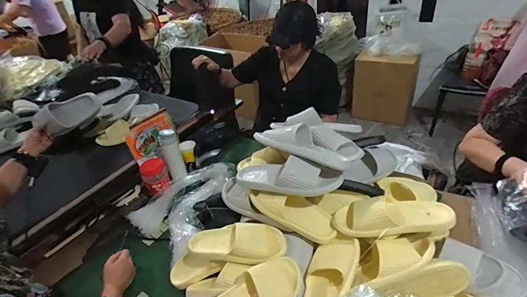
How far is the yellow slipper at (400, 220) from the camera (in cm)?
72.0
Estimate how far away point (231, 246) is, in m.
0.75
